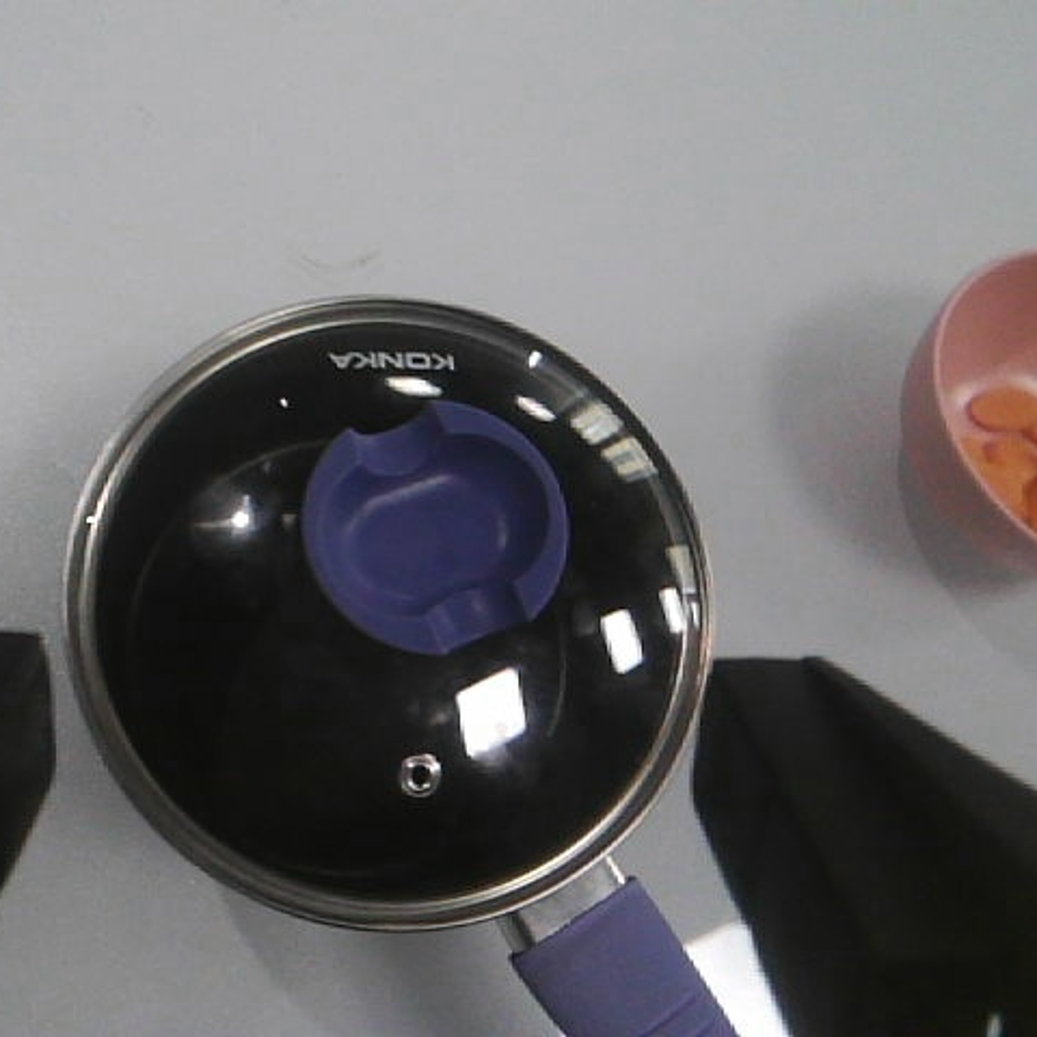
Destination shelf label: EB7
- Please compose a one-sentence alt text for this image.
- A covered pan with a purple handle stands on a grey surface between two black gripper fingers, with a pink bowl at the right edge.
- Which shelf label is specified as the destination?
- Shelf EB7
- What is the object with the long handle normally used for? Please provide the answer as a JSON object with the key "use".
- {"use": "cooking or heating food"}
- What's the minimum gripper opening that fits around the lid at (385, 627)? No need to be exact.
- Roughly 7 inches.
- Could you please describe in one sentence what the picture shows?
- The picture shows an overhead view of a lidded pan with purple fittings on a grey surface, with black gripper jaws on either side and a partly visible pink bowl containing orange pieces.
